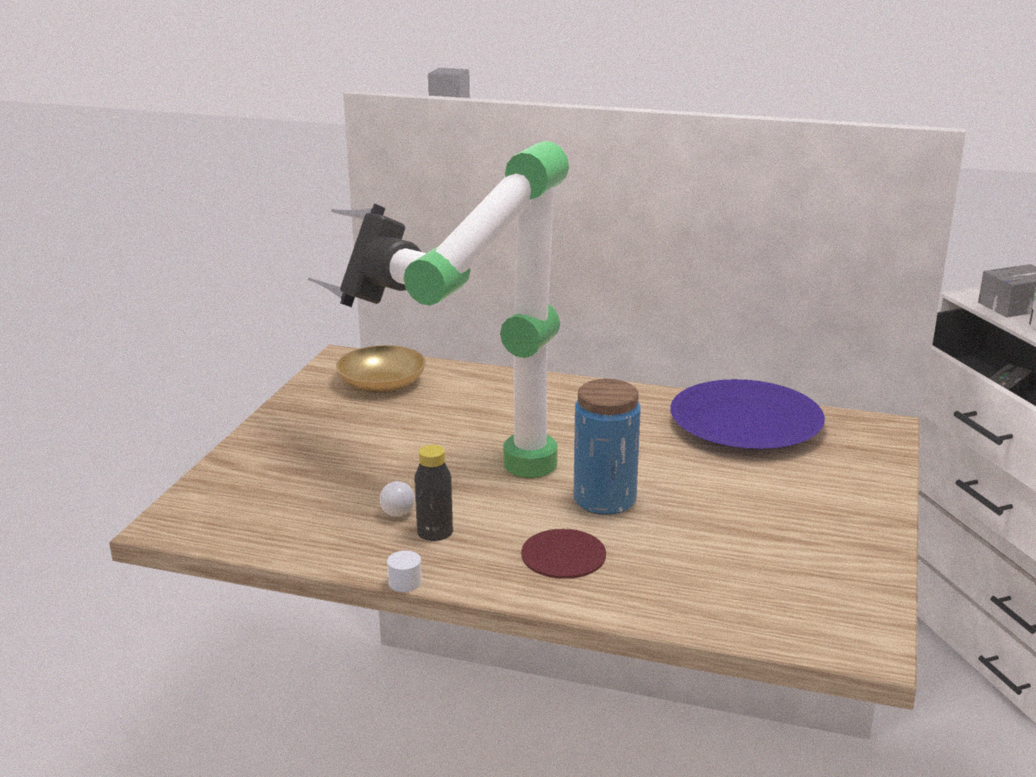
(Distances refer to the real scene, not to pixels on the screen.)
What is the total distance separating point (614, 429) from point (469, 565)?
0.23m

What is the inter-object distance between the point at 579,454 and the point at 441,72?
237.5cm

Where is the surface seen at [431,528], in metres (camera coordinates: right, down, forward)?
(-0.102, 0.165, 1.406)

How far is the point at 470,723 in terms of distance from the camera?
2.17 metres

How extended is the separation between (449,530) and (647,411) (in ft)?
1.38

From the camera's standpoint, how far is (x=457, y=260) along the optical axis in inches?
53.63

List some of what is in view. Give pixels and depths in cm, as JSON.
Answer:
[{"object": "plate", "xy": [747, 413], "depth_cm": 169.8}, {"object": "cylinder", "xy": [404, 571], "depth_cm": 131.0}]

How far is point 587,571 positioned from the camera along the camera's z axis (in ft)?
4.43

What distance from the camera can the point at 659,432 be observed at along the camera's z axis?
165.6 centimetres

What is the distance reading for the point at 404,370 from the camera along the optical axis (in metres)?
1.83

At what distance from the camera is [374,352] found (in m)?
1.84

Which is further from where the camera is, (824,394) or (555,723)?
(555,723)

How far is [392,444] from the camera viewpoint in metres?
1.63

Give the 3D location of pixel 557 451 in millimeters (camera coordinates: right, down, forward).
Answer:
(51, 83, 1556)

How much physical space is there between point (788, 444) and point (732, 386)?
19.1 centimetres

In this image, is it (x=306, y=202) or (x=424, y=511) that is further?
(x=306, y=202)

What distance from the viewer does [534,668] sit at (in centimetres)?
228.2

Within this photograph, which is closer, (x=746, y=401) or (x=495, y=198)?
(x=495, y=198)
